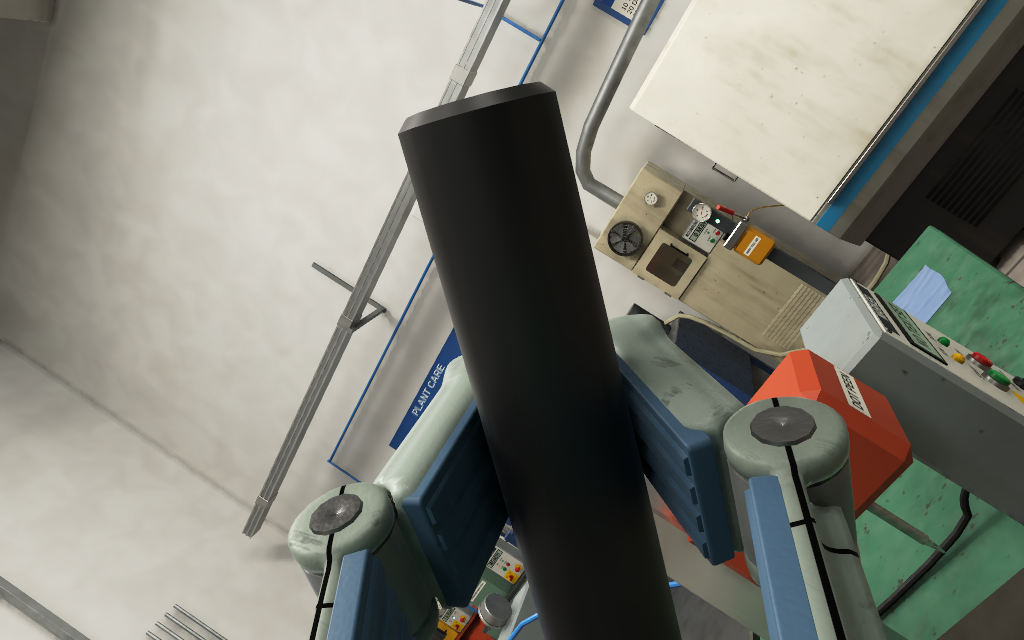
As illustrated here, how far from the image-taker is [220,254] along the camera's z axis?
5.972m

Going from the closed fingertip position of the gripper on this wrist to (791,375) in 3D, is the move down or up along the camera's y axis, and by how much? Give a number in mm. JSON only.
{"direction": "down", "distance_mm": 34}

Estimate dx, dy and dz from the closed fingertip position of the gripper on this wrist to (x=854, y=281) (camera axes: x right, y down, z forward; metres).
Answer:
(0.442, -0.067, 0.784)

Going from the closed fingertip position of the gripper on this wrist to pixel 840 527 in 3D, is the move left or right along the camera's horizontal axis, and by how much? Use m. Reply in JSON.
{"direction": "right", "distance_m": 0.028}

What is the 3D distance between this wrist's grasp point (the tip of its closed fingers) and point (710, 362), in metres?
4.294

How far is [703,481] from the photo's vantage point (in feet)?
0.303

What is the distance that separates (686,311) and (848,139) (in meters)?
2.238

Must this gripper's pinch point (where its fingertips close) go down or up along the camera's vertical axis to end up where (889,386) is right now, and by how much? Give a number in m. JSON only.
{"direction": "down", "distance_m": 0.054}

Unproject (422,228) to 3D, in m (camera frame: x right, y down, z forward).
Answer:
(-0.697, -0.713, 5.370)

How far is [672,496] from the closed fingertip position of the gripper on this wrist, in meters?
0.026

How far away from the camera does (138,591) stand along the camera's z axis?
5645 millimetres

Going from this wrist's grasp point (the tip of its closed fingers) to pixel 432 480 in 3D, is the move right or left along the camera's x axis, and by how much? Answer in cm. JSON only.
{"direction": "left", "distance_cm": 2.1}

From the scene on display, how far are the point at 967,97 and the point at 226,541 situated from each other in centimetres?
648.4

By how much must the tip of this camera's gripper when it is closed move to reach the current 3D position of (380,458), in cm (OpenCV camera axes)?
(-119.1, 122.8, 606.9)

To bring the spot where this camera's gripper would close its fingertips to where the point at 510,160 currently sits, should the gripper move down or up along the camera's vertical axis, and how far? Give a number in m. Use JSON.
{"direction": "up", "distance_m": 0.038}

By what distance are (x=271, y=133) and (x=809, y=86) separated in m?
4.151

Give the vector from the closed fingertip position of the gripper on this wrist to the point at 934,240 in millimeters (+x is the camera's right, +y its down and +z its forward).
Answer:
(909, -189, 1373)

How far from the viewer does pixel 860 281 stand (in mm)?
4368

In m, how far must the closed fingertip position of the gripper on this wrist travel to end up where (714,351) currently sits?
4.514

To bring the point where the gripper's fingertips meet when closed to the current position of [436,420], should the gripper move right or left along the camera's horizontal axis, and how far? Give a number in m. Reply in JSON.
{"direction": "left", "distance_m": 0.022}
